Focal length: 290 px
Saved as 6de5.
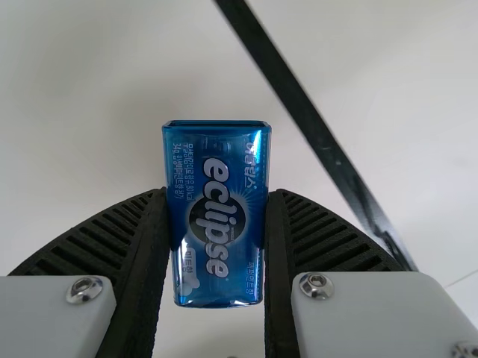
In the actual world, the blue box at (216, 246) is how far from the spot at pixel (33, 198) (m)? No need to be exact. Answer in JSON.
{"result_m": 0.20}
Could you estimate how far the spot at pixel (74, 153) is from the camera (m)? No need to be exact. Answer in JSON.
{"result_m": 0.23}
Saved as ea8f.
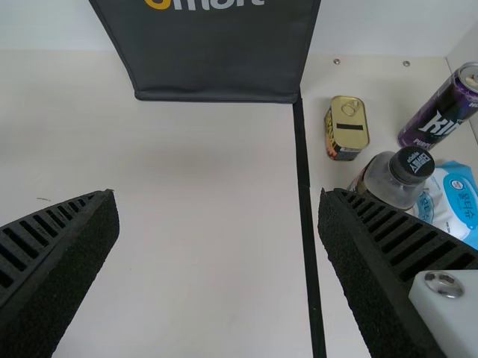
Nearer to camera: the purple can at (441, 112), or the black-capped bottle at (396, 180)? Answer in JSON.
{"result": "black-capped bottle"}
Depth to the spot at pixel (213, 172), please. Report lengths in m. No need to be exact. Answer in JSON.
{"result_m": 0.48}
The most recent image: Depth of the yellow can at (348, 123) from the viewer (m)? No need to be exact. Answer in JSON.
{"result_m": 0.47}
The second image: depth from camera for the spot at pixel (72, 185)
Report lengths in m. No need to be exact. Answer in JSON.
{"result_m": 0.47}
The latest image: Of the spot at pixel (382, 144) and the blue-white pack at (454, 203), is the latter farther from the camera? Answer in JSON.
{"result": false}
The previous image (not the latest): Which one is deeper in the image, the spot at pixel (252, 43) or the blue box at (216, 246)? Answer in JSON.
{"result": "spot at pixel (252, 43)"}
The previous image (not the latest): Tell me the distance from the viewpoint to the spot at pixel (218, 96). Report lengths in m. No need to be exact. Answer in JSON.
{"result_m": 0.21}
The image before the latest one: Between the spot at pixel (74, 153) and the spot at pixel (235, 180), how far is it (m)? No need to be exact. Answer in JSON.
{"result_m": 0.18}
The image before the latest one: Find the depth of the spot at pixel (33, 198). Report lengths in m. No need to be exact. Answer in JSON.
{"result_m": 0.23}
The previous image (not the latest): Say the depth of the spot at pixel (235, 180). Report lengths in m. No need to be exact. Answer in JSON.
{"result_m": 0.10}
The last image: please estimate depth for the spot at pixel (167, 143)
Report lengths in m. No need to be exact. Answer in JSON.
{"result_m": 0.51}
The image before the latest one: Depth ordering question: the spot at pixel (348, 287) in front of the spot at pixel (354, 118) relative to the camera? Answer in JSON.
{"result": true}
